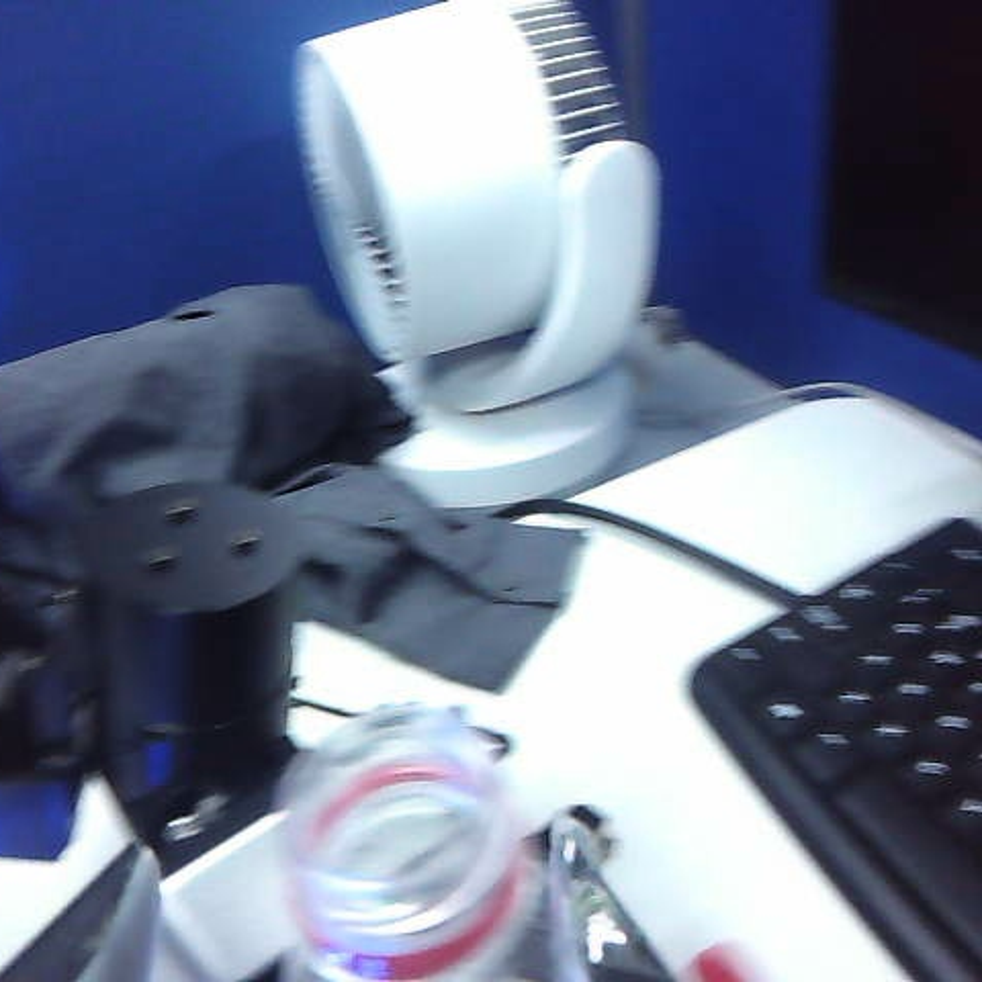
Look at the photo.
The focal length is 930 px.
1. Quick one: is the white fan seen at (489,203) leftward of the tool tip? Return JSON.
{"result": false}
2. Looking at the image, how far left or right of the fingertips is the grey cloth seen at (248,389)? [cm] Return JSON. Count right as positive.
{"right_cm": -10.5}
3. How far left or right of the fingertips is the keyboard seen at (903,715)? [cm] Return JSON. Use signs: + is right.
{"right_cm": 17.9}
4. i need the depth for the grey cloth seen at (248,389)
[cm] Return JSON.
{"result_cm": 51.5}
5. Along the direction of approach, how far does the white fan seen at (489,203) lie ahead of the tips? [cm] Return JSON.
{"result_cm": 43.9}
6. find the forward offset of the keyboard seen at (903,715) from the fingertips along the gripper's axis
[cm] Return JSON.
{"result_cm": 19.7}
